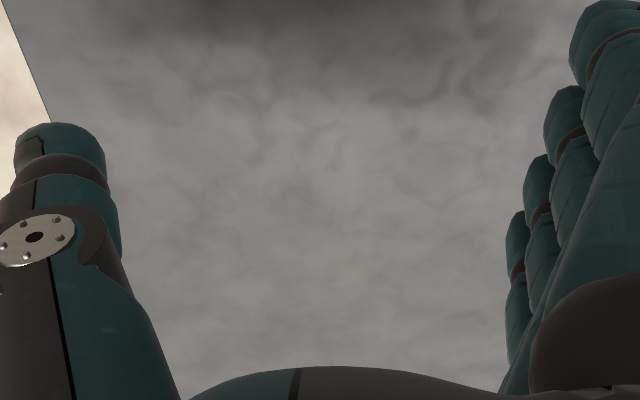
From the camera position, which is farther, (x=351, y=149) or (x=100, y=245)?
(x=351, y=149)

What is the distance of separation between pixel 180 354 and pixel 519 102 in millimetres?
346

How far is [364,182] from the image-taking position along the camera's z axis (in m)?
0.296

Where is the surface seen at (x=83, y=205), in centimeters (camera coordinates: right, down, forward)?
(-6.6, 0.2, 12.8)

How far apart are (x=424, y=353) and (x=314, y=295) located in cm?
12.8

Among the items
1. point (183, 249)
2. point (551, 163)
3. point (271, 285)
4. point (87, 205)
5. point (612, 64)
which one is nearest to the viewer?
point (612, 64)

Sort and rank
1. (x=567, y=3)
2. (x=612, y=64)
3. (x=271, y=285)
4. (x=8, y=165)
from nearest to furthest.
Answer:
(x=612, y=64) < (x=567, y=3) < (x=271, y=285) < (x=8, y=165)

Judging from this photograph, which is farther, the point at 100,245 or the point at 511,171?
the point at 511,171

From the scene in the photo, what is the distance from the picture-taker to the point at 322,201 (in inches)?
12.03

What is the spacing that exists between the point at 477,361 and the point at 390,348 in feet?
0.281

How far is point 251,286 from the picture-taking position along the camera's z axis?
358 mm

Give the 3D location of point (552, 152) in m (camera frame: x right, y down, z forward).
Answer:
(0.078, -0.016, 0.153)

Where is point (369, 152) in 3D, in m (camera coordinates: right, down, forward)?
(0.031, -0.029, 0.282)

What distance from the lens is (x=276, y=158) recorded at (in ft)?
0.932

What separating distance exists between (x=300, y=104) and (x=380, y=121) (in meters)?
0.048

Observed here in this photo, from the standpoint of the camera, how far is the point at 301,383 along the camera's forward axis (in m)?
0.039

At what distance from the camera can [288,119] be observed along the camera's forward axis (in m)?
0.268

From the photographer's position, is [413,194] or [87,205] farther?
[413,194]

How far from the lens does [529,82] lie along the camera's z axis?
0.833ft

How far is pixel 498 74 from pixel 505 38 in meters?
0.020

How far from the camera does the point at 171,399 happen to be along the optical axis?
0.292 ft

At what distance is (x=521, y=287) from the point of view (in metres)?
0.162
